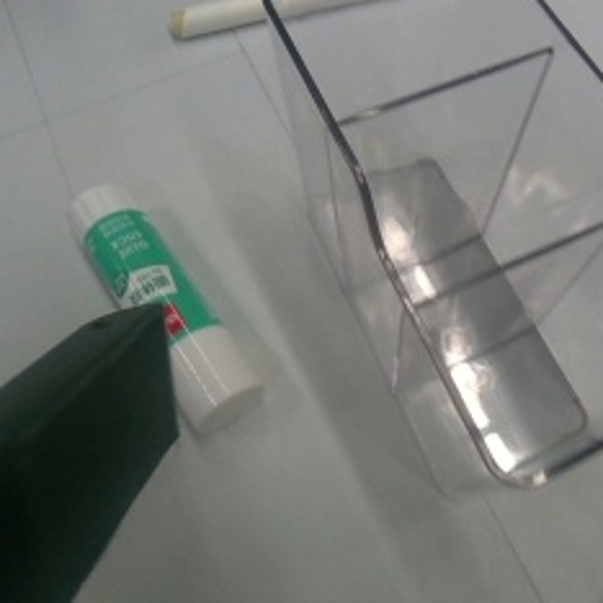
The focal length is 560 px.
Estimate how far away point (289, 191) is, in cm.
23.1
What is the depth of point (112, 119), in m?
0.243
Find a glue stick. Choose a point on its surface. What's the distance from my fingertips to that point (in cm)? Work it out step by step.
Where the fingertips would meet: pixel (424, 325), depth ≈ 11.2 cm
Glue stick: pixel (215, 382), depth ≈ 17.5 cm
Ahead = object depth - fingertip depth = 17.5 - 11.2 = 6.3 cm
Right of the fingertips ≈ -6.0 cm
Down from the fingertips ≈ 2.1 cm
Total distance = √(ahead² + right² + down²) = √(6.3² + (-6.0)² + 2.1²) = 8.9 cm
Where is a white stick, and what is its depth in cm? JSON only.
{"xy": [202, 19], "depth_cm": 25.4}
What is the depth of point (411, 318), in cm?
12.0
